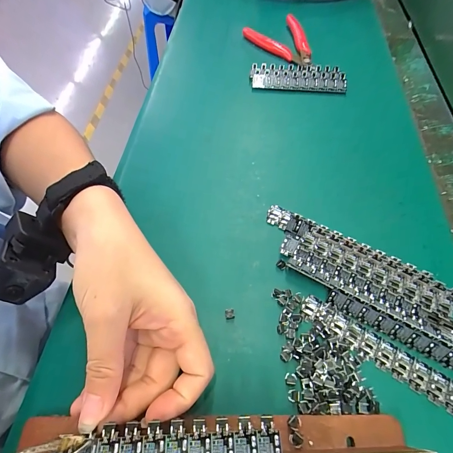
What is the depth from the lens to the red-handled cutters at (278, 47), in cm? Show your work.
Edges: (243, 37), (306, 37)
Real size across the line of sight: about 8.4 cm
Size in the image = 306 - 243 = 63 px
Focal length: about 300 px
Depth = focal length * real size / size in the image = 300 * 8.4 / 63 = 40.0 cm
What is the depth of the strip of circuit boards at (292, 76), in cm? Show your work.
Edges: (249, 74), (346, 80)
Real size across the line of sight: about 11.6 cm
Size in the image = sqrt((346 - 249)^2 + (80 - 74)^2) = 97 px
Depth = focal length * real size / size in the image = 300 * 11.6 / 97 = 35.9 cm
